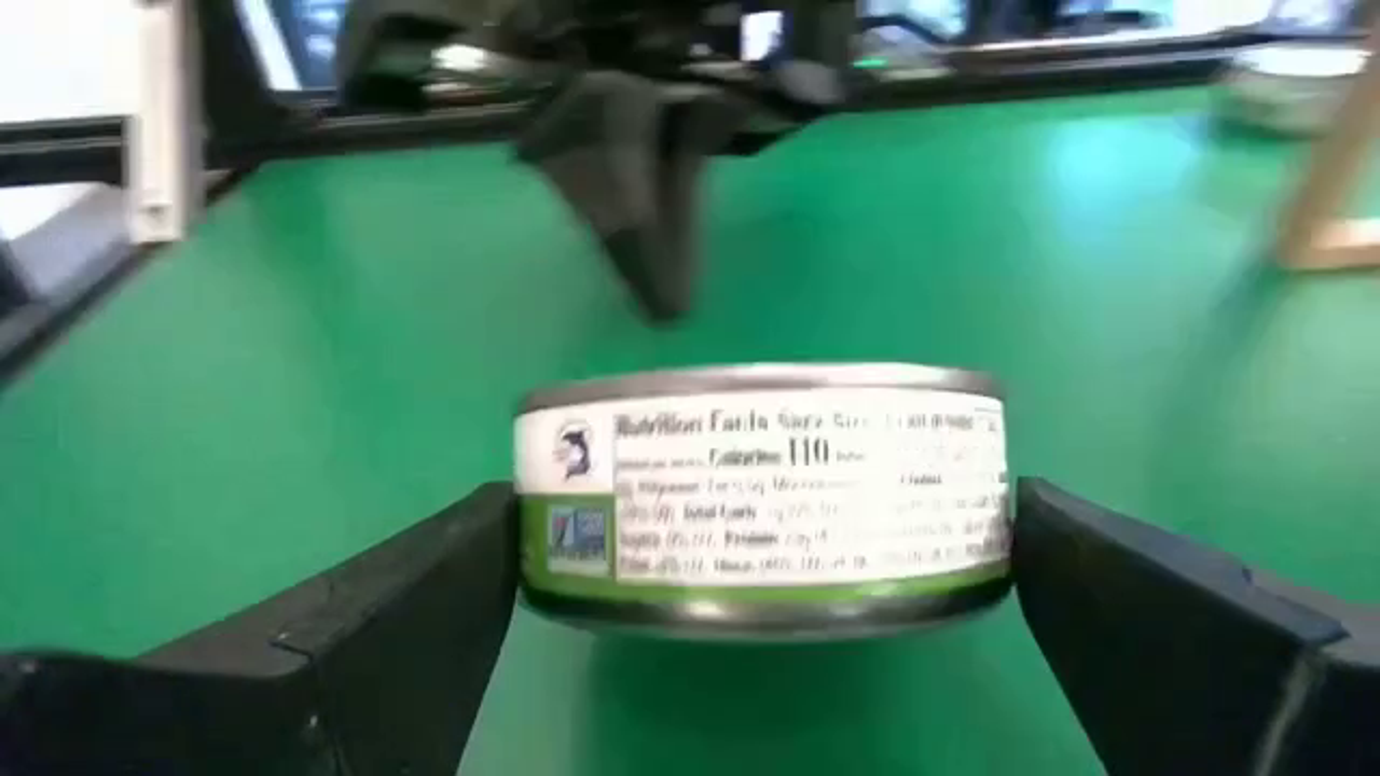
To grasp the printed label, the gripper must open about 2.3cm.
At its longest, the printed label measures roughly 6.8cm.
The camera sees the printed label at a depth of 8.5cm.
